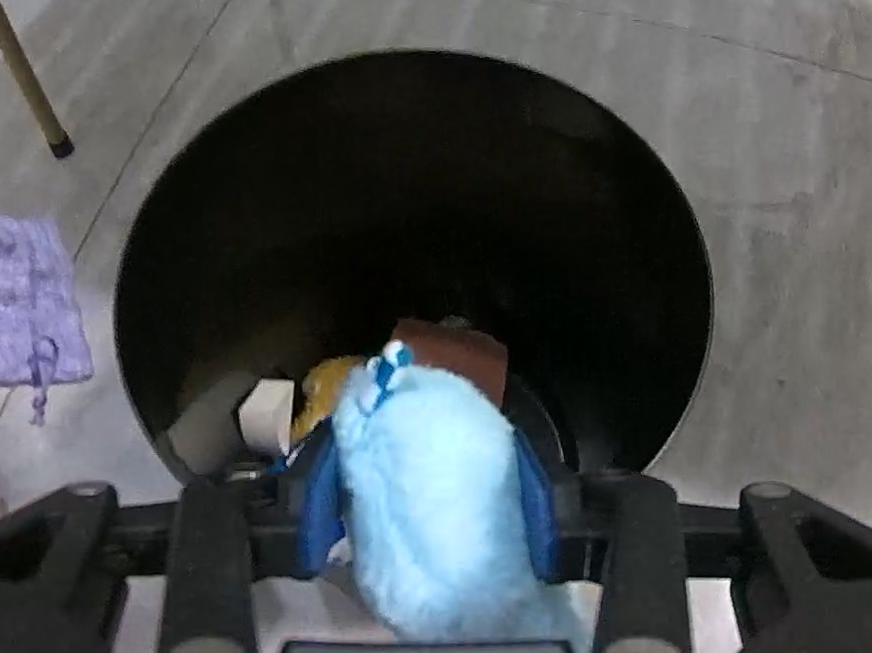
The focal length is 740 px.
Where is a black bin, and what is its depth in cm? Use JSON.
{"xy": [378, 188], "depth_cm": 38.8}
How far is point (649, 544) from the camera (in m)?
0.076
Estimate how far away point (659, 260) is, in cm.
29.8
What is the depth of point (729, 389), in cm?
52.7
